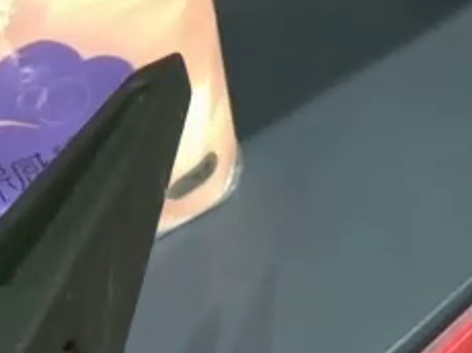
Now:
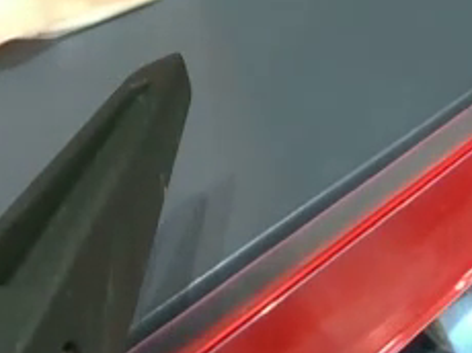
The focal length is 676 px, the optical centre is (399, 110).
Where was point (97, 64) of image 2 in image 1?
[183, 263]
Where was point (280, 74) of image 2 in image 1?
[318, 275]
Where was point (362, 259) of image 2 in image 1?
out of view
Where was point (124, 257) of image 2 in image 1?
on the gripper
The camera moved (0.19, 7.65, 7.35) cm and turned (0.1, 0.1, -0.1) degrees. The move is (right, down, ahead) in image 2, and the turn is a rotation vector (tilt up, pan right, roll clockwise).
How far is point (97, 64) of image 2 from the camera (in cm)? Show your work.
Match in image 1: (183, 263)
Lens distortion: small
Corrected for the turn = (183, 263) rotated by (-0.1, -0.1, 0.1) degrees = (181, 264)
Parallax in y = 264 - 64 = 200 px
Pixels from centre = 264 - 110 = 154 px
Depth = (focal length × move down - pixels from centre × move ahead) / parallax = (676 × 7.65 - 154 × 7.35) / 200 = (5171.4 - 1131.9) / 200 = 4039.5 / 200 = 20.2 cm
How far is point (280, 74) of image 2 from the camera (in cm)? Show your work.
Match in image 1: (318, 275)
Lens distortion: small
Corrected for the turn = (318, 275) rotated by (-0.1, -0.1, 0.1) degrees = (316, 276)
Parallax in y = 276 - 74 = 202 px
Pixels from centre = 276 - 110 = 166 px
Depth = (focal length × move down - pixels from centre × move ahead) / parallax = (676 × 7.65 - 166 × 7.35) / 202 = (5171.4 - 1220.1) / 202 = 3951.3 / 202 = 19.6 cm
